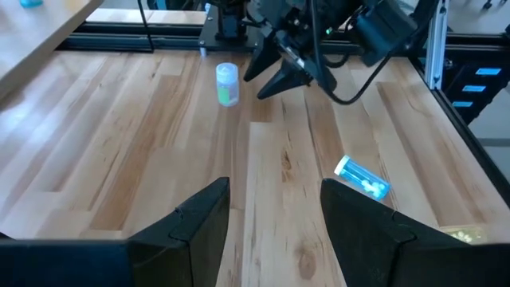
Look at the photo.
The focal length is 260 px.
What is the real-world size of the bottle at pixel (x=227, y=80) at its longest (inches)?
Around 2.5 in.
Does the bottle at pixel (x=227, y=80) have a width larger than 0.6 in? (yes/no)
Yes.
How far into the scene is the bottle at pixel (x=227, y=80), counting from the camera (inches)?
Around 14.7 in.
